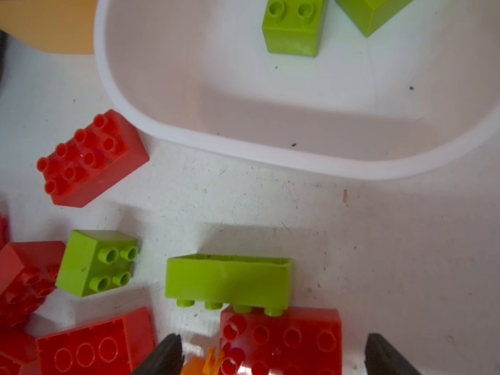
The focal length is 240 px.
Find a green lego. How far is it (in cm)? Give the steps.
Position in the image: (247, 282)
Endpoints: (166, 281), (288, 287)
Span in pixels = √((288 − 166)² + (287 − 281)²) = 122 px
Real span ≈ 6.5 cm
Depth = focal length × real span / span in pixels = 240 × 6.5 / 122 = 12.8 cm
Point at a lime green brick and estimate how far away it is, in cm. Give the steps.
Position in the image: (294, 18)
Endpoints: (262, 23), (322, 28)
Span in pixels = √((322 − 262)² + (28 − 23)²) = 60 px
Real span ≈ 3.3 cm
Depth = focal length × real span / span in pixels = 240 × 3.3 / 60 = 13.2 cm
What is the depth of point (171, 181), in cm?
16.3
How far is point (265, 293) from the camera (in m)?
0.116
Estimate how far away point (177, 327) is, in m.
0.154
